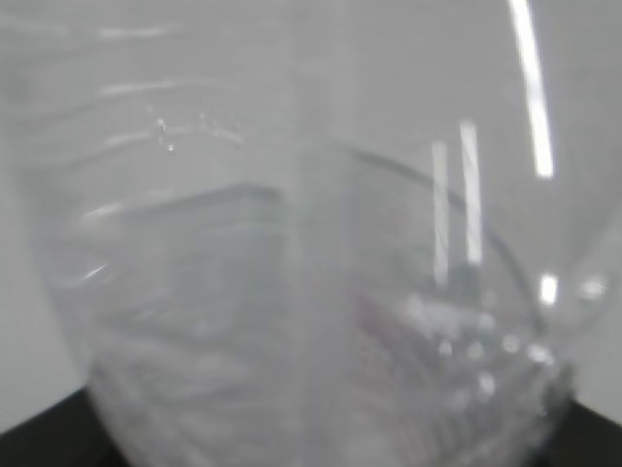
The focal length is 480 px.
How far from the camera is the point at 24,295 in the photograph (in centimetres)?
36.3

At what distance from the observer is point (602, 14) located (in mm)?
345

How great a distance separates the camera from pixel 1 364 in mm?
349

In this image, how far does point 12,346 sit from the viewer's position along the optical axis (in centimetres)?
35.3

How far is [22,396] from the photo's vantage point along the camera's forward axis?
34.1 cm
